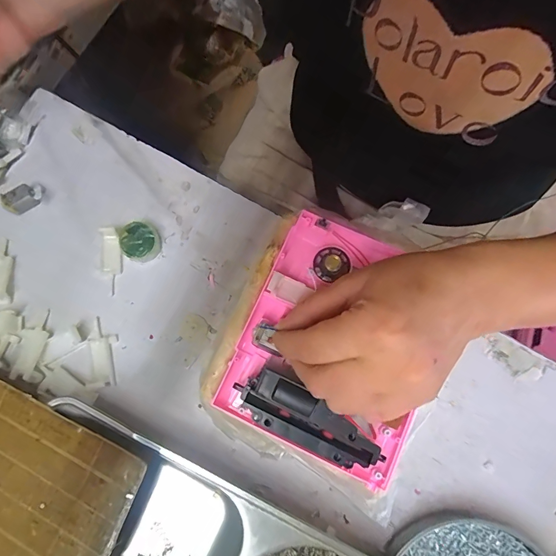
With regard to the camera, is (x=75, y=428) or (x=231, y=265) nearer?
(x=75, y=428)

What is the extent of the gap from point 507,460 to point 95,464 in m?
0.307

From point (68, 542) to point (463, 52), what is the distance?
360 mm

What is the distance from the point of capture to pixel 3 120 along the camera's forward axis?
0.323 m

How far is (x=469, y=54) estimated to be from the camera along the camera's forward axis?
202 millimetres

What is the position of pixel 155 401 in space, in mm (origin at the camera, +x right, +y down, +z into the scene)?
(-101, 102, 283)

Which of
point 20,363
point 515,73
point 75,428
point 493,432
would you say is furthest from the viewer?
point 493,432

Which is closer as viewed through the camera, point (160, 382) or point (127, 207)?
point (160, 382)

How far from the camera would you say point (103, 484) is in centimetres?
21.1

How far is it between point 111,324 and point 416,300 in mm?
239

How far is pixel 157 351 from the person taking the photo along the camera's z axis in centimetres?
29.4

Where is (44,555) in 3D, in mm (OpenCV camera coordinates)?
(-145, 172, 203)

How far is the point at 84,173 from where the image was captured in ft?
1.066

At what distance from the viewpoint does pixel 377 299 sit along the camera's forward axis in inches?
7.72

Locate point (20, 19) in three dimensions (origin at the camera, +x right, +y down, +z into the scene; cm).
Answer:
(-19.8, -19.7, 26.4)

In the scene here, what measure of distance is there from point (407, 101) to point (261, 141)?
0.194m

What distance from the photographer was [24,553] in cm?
20.3

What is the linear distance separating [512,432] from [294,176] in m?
0.301

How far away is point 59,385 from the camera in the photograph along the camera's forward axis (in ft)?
0.895

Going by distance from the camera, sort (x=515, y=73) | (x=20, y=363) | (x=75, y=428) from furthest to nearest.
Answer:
(x=20, y=363) → (x=75, y=428) → (x=515, y=73)

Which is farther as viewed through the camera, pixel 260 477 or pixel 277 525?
pixel 260 477

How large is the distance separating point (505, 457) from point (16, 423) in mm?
368

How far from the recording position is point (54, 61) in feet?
1.180
